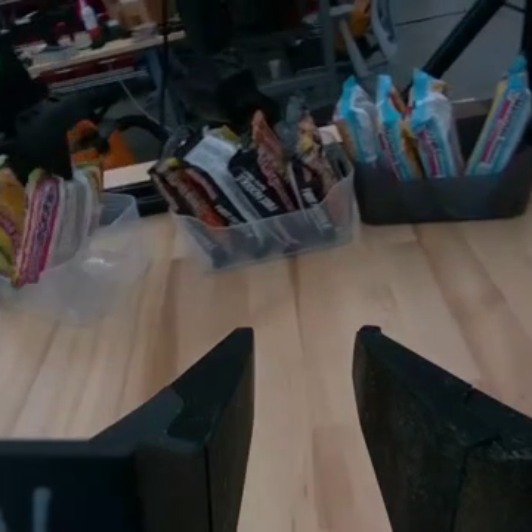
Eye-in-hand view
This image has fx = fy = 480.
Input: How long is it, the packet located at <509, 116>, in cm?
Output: ~10.2 cm
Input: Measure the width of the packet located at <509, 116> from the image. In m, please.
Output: ~0.038 m
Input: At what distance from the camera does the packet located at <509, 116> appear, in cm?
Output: ~46.2 cm
